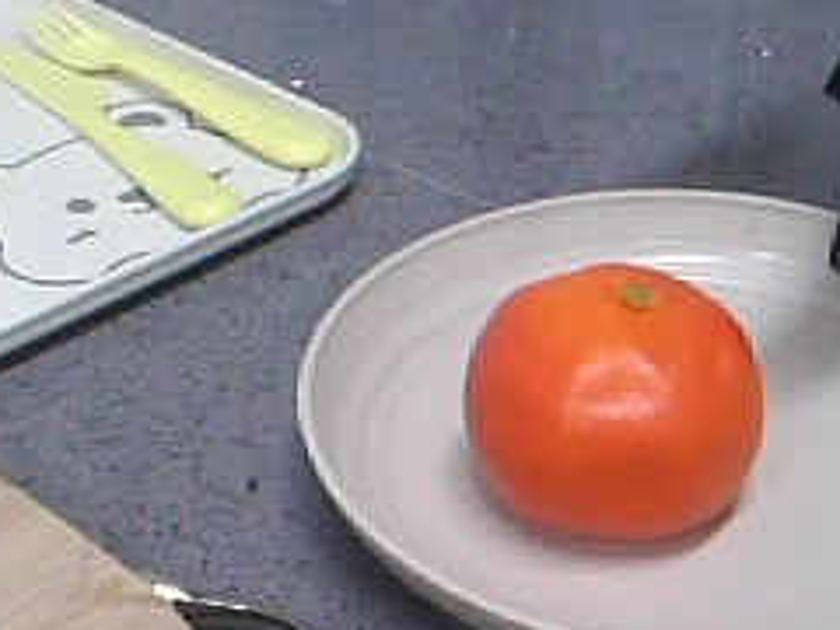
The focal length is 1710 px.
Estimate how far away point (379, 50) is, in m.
0.659
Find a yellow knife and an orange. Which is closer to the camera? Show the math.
Yellow knife: at (190, 197), depth ~ 54.9 cm
Orange: at (610, 376), depth ~ 40.1 cm
Compare the depths: 40.1 < 54.9
Closer to the camera: orange
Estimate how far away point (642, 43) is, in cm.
66.1
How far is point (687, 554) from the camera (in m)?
0.417
